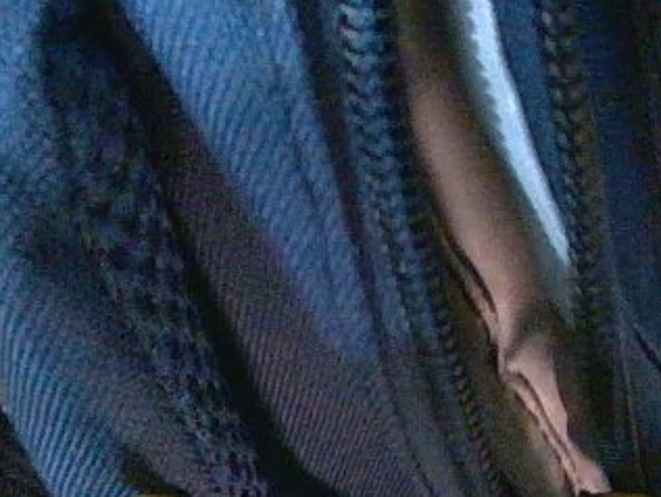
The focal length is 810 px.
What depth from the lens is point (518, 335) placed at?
0.087 m

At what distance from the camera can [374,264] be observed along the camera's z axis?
0.079 m

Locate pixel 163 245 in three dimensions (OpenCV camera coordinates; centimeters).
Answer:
(-1.6, 0.0, 8.0)

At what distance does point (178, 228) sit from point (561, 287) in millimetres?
41

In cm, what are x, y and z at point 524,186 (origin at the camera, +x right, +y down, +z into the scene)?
(1.9, -0.6, 8.1)

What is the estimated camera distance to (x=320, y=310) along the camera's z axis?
0.083 metres

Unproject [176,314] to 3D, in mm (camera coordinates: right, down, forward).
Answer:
(-15, 7, 82)

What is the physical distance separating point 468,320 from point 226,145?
0.032 m

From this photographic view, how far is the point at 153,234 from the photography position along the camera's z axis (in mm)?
80

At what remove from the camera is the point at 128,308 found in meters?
0.081

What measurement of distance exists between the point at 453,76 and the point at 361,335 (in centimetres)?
2.7

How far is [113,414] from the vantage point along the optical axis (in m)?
0.088

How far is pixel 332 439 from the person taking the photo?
0.303ft

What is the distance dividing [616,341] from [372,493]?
34mm

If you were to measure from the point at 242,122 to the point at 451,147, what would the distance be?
0.80 inches

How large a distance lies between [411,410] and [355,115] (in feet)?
0.106

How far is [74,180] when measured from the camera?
0.076 meters

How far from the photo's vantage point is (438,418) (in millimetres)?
86
